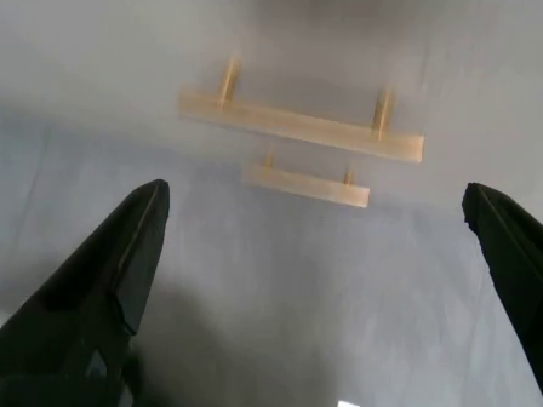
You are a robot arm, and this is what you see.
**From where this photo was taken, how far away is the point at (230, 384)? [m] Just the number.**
0.647

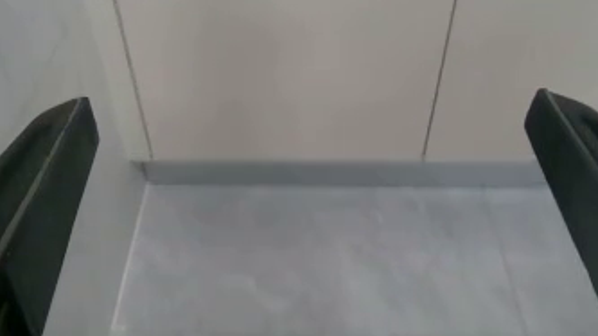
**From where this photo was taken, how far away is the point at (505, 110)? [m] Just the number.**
0.793

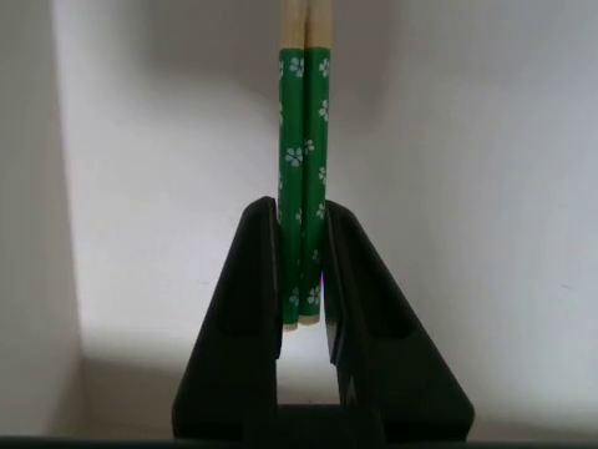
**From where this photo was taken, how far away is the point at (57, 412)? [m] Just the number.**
0.198

